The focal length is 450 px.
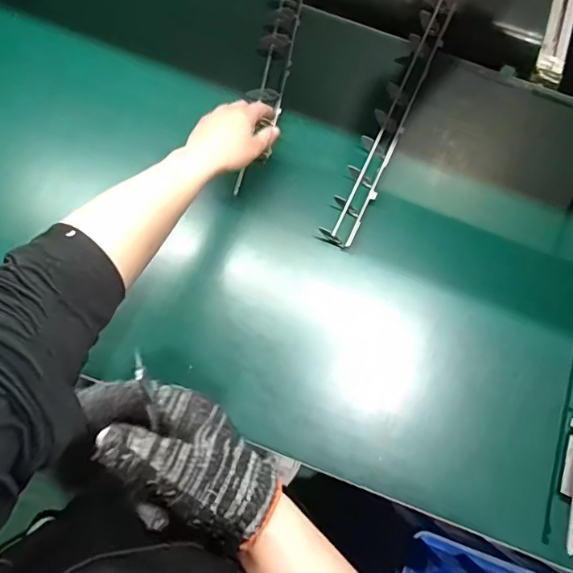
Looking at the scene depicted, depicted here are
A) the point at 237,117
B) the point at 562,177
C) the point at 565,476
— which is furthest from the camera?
the point at 562,177

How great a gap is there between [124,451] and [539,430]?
1.553ft

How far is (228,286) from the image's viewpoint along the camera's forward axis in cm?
58.2

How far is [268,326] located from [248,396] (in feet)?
0.28

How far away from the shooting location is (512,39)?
63.9 cm

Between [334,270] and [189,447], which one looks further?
[334,270]

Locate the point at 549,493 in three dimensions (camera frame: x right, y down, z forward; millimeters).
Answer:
(295, 225, 531)

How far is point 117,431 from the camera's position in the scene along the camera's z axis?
283 mm

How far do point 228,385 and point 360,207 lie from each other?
27.3 cm

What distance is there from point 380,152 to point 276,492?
16.95 inches

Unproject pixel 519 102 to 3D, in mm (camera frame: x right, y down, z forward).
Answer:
(342, -272, 620)

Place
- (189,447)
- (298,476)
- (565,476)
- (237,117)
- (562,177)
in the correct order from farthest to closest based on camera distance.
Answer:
(298,476), (562,177), (565,476), (237,117), (189,447)

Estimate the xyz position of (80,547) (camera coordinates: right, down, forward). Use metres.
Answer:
(-0.113, 0.141, 0.279)

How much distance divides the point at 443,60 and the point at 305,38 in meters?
0.23

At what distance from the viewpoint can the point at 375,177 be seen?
0.58m

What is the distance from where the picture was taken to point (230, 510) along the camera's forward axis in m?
0.30

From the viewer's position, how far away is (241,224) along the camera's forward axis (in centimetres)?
59.9

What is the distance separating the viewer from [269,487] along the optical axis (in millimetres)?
315

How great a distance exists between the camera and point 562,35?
63.8cm

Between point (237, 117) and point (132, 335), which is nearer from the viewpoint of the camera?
point (237, 117)

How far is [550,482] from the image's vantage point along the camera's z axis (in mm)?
534

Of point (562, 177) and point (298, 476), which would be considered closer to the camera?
point (562, 177)

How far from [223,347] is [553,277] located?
1.391ft
